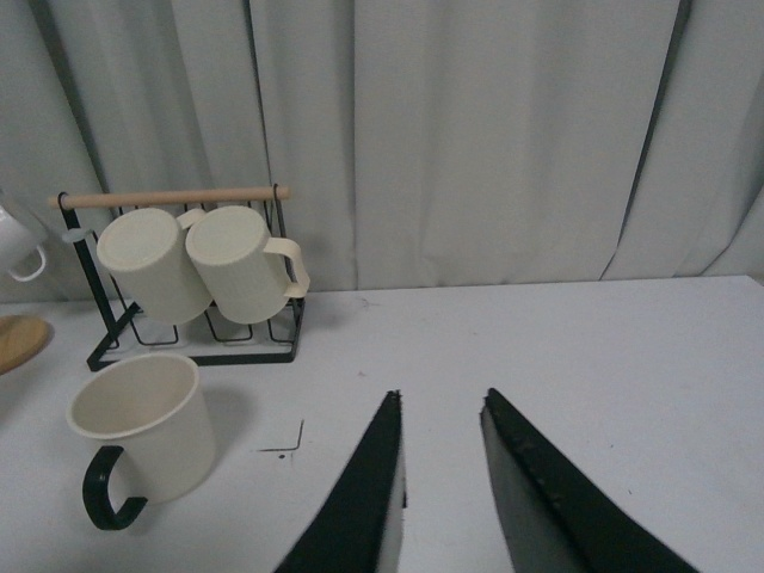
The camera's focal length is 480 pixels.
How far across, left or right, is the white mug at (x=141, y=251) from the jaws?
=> That's 22.3 cm to the left.
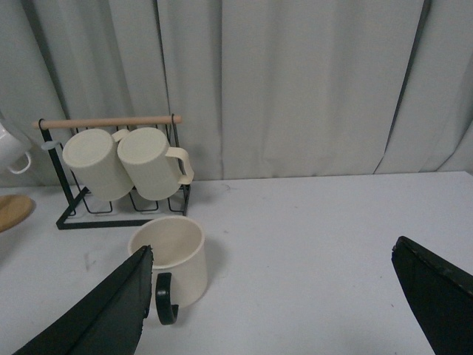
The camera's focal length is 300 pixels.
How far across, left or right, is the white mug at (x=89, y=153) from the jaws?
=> That's 22.2 cm to the left.
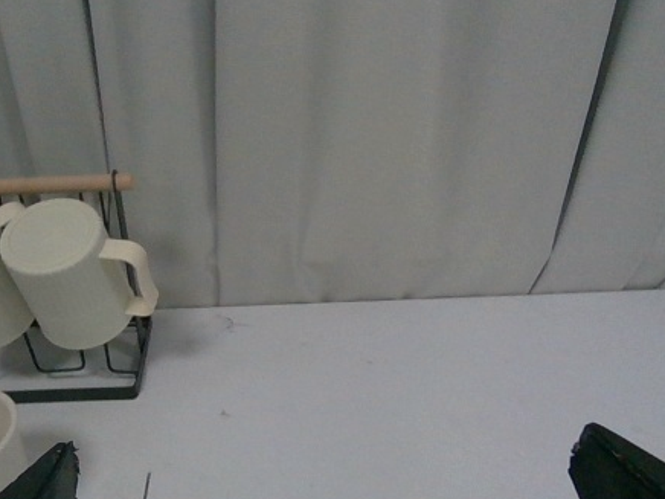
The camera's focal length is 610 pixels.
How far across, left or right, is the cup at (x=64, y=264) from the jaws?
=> That's 13.6 cm to the left.
